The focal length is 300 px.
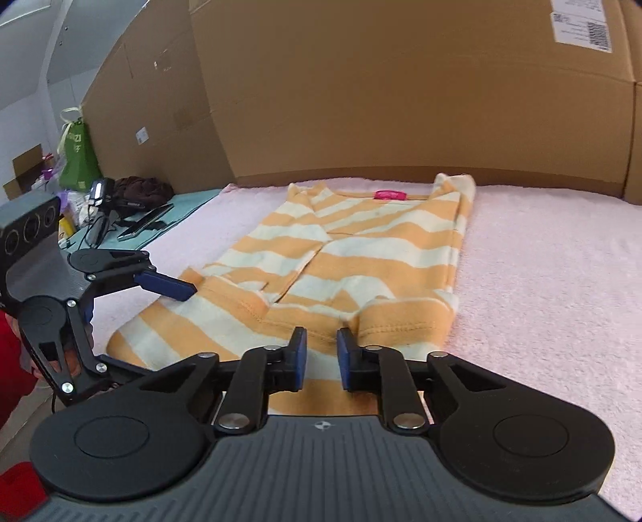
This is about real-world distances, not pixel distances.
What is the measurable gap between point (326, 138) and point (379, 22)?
0.194m

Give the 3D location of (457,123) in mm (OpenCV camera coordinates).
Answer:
(167, -171, 320)

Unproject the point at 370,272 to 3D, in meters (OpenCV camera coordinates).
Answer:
(0.035, 0.010, 0.223)

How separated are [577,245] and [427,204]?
0.157 meters

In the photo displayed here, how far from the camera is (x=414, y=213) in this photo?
0.269m

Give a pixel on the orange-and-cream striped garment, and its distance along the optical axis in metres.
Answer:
[361, 257], 0.239 metres

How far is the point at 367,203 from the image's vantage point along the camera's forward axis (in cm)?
35.5

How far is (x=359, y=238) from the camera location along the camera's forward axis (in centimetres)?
25.9

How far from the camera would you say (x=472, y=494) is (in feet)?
0.107

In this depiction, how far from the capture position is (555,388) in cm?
11.3

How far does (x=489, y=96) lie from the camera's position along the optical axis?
0.276 meters

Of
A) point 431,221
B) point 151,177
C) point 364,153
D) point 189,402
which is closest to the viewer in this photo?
point 189,402

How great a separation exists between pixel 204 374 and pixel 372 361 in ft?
0.181

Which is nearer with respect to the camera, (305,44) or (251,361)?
(251,361)

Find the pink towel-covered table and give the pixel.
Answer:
[562, 281]

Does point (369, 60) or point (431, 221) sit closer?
point (431, 221)

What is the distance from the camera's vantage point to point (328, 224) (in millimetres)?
338

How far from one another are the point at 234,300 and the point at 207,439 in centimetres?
17.8

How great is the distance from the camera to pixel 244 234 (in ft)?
1.258
